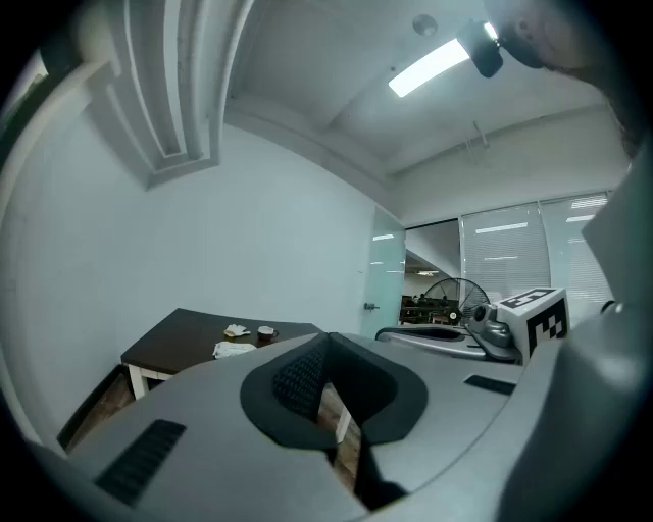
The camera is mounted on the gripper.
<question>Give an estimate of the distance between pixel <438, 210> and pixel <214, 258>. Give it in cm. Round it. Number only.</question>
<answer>323</answer>
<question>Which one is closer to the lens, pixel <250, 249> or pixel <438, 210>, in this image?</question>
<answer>pixel <250, 249></answer>
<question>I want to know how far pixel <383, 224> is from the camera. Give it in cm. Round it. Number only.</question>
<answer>246</answer>
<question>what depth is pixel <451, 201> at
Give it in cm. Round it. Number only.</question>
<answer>211</answer>
